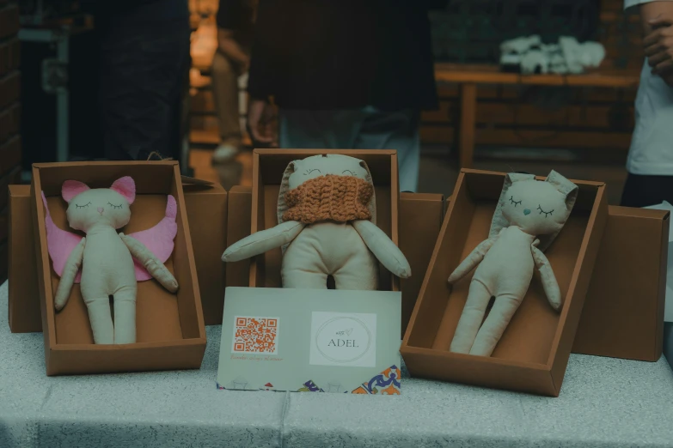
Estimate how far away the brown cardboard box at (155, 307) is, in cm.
218.3
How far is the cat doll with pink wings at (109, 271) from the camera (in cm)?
218.2
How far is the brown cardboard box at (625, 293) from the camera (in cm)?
219.1
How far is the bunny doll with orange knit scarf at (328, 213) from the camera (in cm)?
215.9
